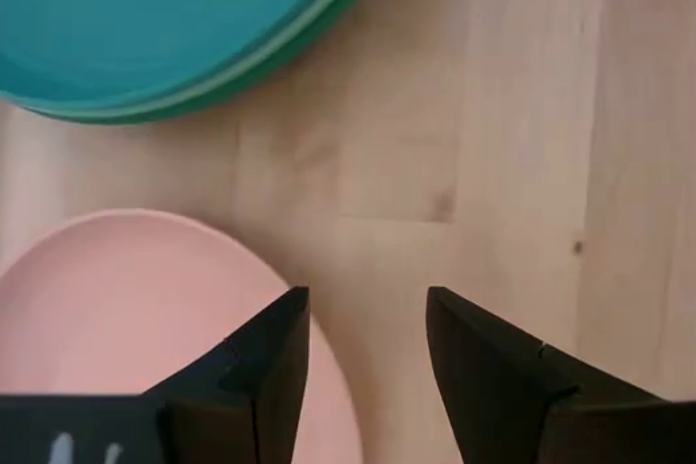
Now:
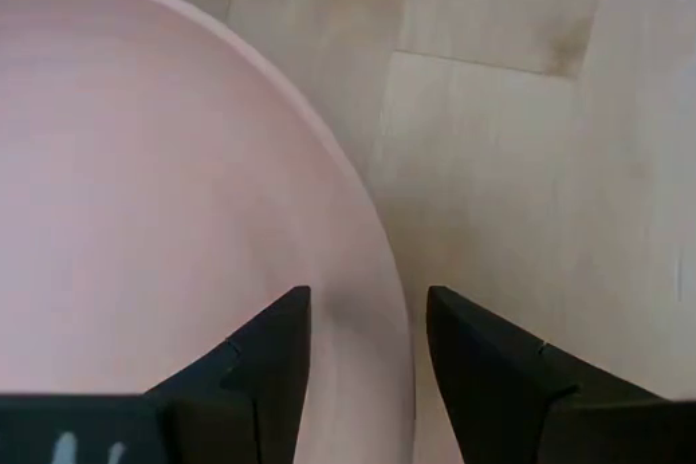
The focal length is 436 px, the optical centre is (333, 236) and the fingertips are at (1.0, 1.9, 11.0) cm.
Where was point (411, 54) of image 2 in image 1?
[348, 217]
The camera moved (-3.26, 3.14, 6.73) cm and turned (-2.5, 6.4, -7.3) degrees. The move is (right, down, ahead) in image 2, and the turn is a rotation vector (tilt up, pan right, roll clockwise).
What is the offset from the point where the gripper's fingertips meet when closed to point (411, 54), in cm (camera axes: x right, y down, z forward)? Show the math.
Same point in image 1: (348, 217)
Lens distortion: small
With the camera's turn undone = (348, 217) rotated by (2.5, -6.4, 7.3) degrees = (303, 197)
Disparity in y = 197 - 54 = 143 px
Pixels from centre = 197 - 236 = -39 px
Depth = (focal length * move down - pixels from centre * move ahead) / disparity = (436 * 3.14 - (-39) * 6.73) / 143 = (1369.04 - (-262.47)) / 143 = 1631.51 / 143 = 11.4 cm
Right of the camera = (x - centre x) * depth / focal length = (411 - 333) * 11.4 / 436 = 2.0 cm
Down from the camera = (y - centre y) * depth / focal length = (54 - 236) * 11.4 / 436 = -4.8 cm
Offset = (right, down, depth) - fingertips = (2.0, -4.8, 11.4) - (1.0, 1.9, 11.0) = (1.0, -6.7, 0.4) cm
If I closed now, would that point be between the fingertips? no
